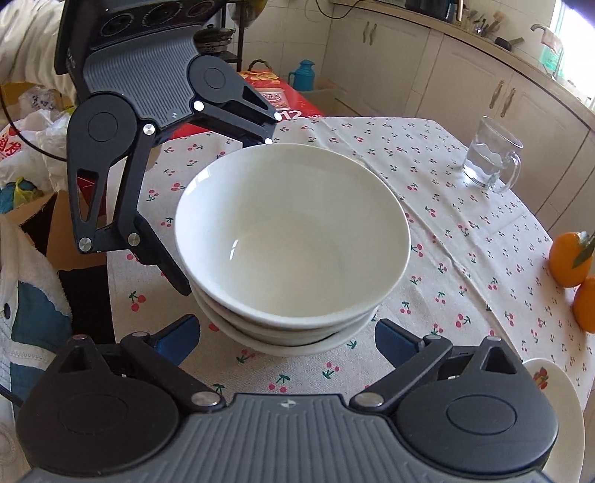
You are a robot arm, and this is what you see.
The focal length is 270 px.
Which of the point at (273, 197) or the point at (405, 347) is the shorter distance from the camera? the point at (405, 347)
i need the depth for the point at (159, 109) 0.135 metres
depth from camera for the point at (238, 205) 0.145 metres
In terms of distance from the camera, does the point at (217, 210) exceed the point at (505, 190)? no
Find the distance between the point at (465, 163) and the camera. 0.358 metres
